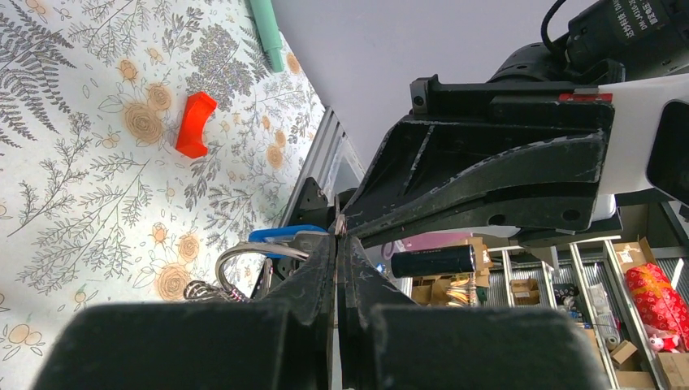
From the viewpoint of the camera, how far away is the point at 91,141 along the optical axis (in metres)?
0.32

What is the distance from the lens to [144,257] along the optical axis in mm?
342

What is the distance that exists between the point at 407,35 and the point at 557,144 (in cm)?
56.8

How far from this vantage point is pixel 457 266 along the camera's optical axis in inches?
33.32

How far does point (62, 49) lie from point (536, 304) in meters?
4.24

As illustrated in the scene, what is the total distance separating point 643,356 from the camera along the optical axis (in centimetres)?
284.9

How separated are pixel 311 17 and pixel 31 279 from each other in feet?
1.90

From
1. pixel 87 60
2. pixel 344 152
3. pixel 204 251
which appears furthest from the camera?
pixel 344 152

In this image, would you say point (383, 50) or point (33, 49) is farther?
point (383, 50)

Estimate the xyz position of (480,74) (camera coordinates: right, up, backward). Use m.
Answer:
(0.260, 0.240, -0.671)

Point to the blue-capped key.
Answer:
(285, 234)

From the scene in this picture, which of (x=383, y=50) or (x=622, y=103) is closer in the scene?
(x=622, y=103)

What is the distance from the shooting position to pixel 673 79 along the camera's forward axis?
0.478 ft

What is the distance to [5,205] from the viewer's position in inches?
10.10

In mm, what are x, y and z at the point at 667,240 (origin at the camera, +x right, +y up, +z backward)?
(2933, -385, -3155)

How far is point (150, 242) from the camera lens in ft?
1.15

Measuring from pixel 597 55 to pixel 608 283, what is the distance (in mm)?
4044

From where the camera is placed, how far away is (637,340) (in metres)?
2.92
